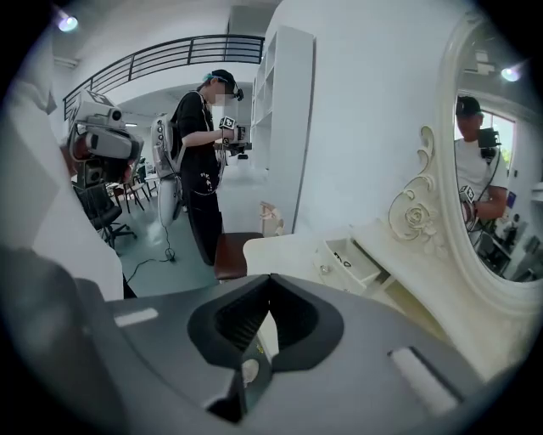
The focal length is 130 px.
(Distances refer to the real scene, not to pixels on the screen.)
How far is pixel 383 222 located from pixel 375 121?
38.8 cm

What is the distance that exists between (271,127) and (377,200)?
2.401 ft

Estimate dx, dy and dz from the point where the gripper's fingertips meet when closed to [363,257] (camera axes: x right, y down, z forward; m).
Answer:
(0.279, 0.071, 0.214)

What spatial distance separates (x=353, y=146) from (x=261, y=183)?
69.8 centimetres

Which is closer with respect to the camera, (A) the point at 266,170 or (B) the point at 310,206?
(B) the point at 310,206

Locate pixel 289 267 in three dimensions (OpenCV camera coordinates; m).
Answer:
(0.054, 0.152, 0.357)

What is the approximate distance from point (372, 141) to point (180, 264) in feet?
5.90

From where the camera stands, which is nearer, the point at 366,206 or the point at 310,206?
the point at 366,206

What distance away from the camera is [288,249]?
418 millimetres

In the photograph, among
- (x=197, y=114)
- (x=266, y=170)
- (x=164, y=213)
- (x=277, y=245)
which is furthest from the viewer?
(x=266, y=170)

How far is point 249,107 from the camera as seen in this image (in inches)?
124.90

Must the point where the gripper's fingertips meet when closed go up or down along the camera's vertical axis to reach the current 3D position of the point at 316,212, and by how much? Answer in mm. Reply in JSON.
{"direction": "up", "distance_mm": 68}

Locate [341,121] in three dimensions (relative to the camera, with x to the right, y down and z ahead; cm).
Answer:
(35.4, -47.5, 51.4)

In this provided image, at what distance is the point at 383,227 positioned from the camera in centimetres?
34.9

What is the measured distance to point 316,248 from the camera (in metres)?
0.42

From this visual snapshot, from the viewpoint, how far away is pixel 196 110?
56.8 cm

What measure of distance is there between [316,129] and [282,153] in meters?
0.28

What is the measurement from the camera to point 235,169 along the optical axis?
1513 mm

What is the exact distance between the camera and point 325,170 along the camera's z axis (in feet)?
2.33

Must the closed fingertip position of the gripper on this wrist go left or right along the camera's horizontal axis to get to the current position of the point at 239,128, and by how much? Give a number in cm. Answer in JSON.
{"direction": "left", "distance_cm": 20.9}

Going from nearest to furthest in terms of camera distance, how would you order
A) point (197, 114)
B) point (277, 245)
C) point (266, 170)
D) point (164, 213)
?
1. point (277, 245)
2. point (197, 114)
3. point (164, 213)
4. point (266, 170)

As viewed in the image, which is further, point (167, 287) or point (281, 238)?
point (167, 287)

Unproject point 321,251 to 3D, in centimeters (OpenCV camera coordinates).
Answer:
(14.1, 10.0, 33.7)

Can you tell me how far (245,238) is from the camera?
1021 millimetres

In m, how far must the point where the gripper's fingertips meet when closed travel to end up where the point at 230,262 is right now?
0.79

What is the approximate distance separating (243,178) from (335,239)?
38.52 inches

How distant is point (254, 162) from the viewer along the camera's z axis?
1.55m
